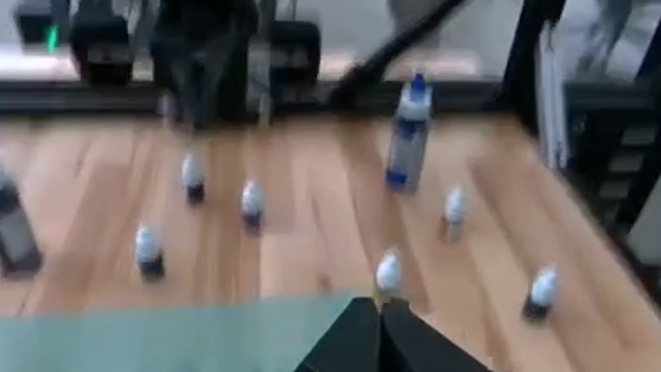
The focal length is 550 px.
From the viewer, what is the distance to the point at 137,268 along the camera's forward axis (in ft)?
1.548

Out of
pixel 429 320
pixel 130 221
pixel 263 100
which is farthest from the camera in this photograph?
pixel 263 100

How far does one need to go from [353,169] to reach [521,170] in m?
0.192

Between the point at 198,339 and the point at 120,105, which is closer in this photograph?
the point at 198,339

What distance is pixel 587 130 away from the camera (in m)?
0.732

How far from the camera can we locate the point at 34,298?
0.435m

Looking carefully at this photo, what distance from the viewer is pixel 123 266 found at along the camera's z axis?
0.473m

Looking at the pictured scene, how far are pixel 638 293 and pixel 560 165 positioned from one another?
201 mm

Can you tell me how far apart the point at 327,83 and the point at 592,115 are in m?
0.349

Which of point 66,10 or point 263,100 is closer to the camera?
point 66,10

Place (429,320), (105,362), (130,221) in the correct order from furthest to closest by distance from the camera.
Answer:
(130,221) → (429,320) → (105,362)

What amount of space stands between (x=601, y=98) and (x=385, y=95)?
28.7 cm

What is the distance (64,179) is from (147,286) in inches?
7.79

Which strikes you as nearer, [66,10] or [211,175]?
[66,10]

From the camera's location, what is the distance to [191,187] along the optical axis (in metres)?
0.551

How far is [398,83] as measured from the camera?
2.436ft

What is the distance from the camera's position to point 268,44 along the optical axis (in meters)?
0.466

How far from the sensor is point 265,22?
463 mm

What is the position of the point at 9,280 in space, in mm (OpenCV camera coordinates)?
(-269, 79, 451)

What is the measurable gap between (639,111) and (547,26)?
0.622 ft

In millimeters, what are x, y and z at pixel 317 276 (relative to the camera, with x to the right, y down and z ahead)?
(-11, 79, 471)

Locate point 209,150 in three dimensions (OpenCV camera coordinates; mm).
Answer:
(-137, -39, 629)

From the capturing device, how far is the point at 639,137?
2.466 feet
